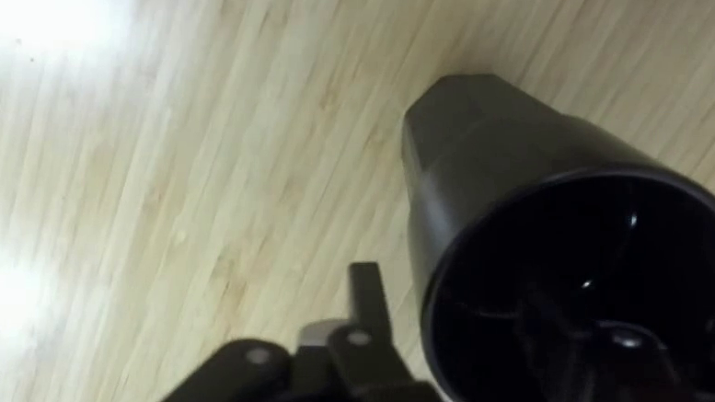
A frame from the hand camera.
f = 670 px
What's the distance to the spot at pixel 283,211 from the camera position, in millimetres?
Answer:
287 mm
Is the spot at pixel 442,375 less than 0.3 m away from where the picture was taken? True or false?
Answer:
true
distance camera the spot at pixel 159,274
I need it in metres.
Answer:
0.297 m
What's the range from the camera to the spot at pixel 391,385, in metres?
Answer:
0.103 m
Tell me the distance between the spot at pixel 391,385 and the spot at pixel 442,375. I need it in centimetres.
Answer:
5.9 cm
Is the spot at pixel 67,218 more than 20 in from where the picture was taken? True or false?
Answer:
false
